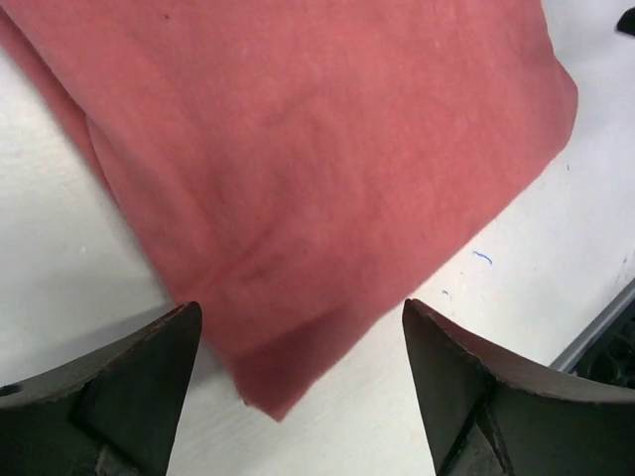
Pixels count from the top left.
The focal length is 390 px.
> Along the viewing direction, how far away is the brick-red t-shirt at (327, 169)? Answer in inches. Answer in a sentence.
Measured from the camera, the brick-red t-shirt at (327, 169) is 7.6 inches away.
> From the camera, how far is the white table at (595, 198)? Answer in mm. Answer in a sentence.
In this image, the depth of the white table at (595, 198) is roughly 366 millimeters.
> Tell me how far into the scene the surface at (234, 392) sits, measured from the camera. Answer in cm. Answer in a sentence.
The surface at (234, 392) lies at roughly 17.6 centimeters from the camera.
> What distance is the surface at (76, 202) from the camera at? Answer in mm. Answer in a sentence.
In this image, the depth of the surface at (76, 202) is roughly 136 millimeters.
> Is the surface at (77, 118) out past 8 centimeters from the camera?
yes
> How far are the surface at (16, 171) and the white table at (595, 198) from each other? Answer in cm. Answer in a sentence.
A straight line from the surface at (16, 171) to the white table at (595, 198) would be 43.4 centimeters long.
